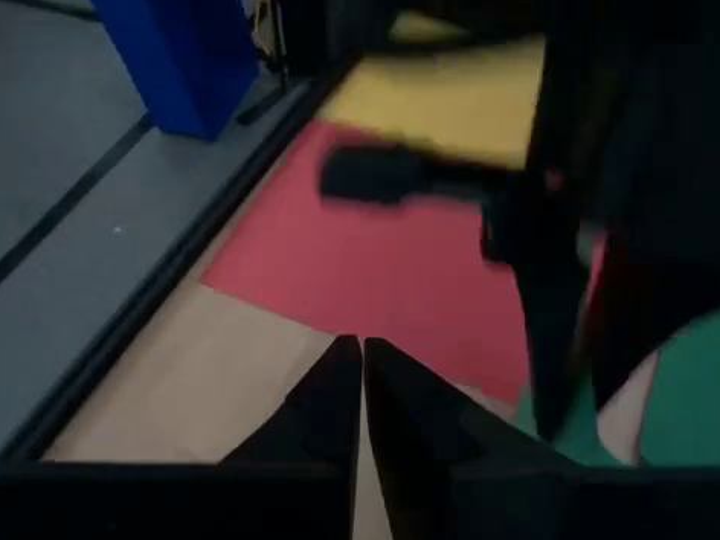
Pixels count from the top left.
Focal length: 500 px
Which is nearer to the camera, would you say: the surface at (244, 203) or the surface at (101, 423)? The surface at (101, 423).
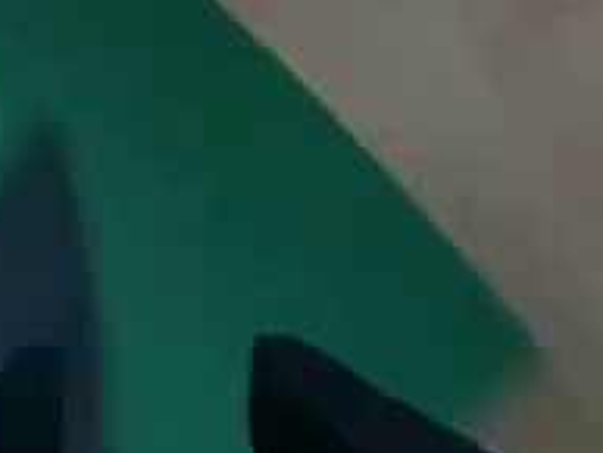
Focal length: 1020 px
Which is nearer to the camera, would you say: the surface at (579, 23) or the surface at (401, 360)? The surface at (401, 360).
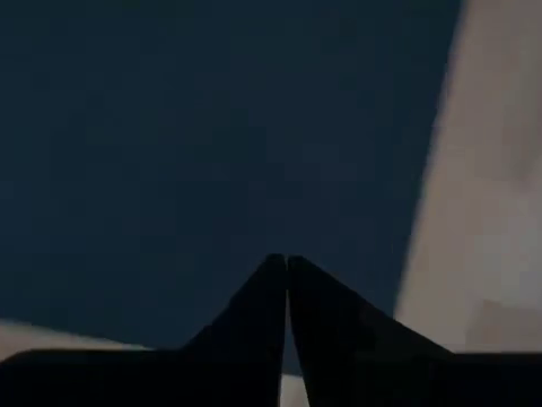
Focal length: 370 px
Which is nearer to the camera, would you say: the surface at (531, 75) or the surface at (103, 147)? The surface at (103, 147).
